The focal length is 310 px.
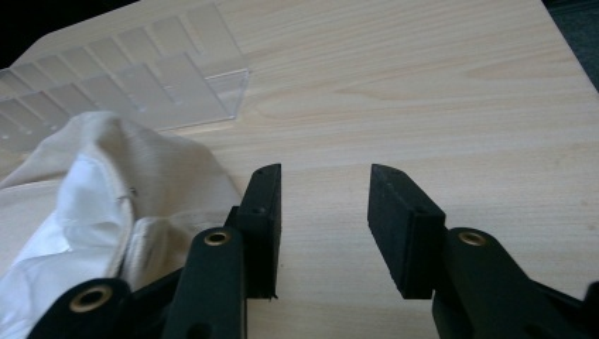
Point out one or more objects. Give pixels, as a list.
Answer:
- white cap (106,205)

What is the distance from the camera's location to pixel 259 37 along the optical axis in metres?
0.319

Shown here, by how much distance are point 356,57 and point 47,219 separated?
26.6 cm

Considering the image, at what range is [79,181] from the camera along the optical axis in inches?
4.57

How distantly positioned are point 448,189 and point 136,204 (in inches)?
5.69

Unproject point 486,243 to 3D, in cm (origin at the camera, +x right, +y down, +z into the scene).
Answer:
(4.1, 1.6, 6.7)

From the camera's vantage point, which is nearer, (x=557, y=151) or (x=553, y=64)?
(x=557, y=151)

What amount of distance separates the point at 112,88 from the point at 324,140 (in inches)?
6.83

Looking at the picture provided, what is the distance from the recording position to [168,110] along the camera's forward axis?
0.255 metres

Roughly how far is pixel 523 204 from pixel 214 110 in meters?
0.213

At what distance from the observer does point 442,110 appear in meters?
0.189

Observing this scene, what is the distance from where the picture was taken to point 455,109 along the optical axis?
187 millimetres

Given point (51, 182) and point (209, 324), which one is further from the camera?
point (51, 182)

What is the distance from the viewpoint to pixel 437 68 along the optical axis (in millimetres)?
211

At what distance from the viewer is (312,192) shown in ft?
0.617

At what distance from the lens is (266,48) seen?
0.302 m

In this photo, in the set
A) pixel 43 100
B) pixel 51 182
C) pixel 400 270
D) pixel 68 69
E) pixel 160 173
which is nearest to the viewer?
pixel 400 270

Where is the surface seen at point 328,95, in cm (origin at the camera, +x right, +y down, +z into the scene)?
(2.2, -5.6, 23.3)
